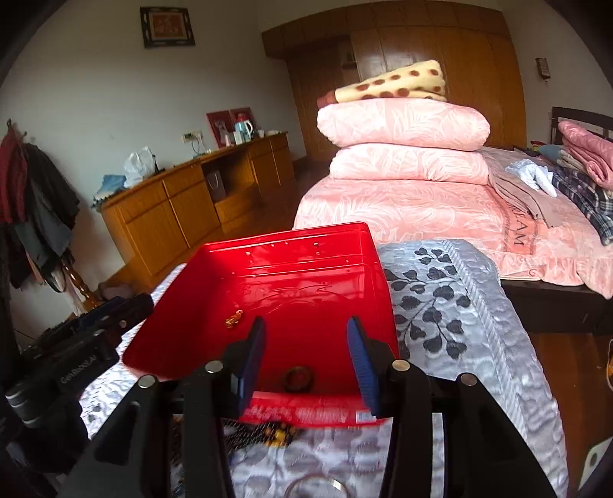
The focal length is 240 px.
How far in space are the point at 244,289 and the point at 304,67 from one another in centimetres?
421.1

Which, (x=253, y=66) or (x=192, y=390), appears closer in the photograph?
(x=192, y=390)

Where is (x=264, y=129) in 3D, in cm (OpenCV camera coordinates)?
(-59.3, -184.2, 289.9)

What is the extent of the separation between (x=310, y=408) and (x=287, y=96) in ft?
14.011

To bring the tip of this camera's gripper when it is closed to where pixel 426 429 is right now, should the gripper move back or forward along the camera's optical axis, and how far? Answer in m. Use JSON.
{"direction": "back", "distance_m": 0.084}

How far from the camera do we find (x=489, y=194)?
1.951 feet

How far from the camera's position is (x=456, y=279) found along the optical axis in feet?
0.869

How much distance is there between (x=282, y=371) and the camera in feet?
0.700

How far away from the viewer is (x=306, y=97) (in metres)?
3.306

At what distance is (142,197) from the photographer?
4.028 ft

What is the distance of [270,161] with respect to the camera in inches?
95.48

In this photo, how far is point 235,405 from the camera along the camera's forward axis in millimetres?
64

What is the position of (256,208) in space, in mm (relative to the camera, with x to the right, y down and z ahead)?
(-491, -509, 2228)

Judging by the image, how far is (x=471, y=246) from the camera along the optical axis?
12.53 inches

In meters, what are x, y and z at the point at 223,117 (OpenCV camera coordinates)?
(-0.972, -1.664, 2.244)

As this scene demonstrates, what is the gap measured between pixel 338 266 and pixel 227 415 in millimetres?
286

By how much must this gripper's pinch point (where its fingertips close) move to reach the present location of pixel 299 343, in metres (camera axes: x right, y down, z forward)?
(-0.009, 0.051, 0.110)

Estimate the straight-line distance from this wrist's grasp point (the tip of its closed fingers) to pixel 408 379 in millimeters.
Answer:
71

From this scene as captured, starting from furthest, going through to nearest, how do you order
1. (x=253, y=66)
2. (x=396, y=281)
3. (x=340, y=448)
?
(x=253, y=66)
(x=396, y=281)
(x=340, y=448)

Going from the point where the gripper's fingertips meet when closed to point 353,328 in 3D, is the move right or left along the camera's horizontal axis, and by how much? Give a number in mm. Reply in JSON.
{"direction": "right", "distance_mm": 21}

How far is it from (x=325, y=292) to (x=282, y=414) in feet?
0.586

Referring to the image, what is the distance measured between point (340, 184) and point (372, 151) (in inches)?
6.89

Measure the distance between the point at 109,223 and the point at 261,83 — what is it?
2831 mm

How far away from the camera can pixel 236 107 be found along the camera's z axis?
2.397 meters

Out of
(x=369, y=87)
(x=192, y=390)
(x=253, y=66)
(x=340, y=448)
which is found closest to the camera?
(x=192, y=390)

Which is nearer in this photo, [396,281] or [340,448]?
[340,448]

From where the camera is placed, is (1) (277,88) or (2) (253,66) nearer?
(2) (253,66)
